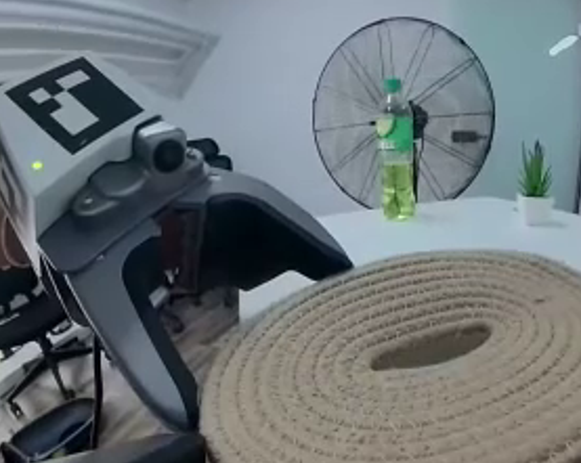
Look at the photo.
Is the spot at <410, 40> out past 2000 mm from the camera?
Nope
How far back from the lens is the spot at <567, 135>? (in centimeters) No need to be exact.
154 cm
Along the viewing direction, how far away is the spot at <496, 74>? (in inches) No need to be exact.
67 in
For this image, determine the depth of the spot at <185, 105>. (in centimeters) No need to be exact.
304 cm
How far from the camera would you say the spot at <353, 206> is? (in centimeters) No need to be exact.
244 cm
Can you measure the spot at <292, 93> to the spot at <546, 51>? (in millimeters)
1803 mm
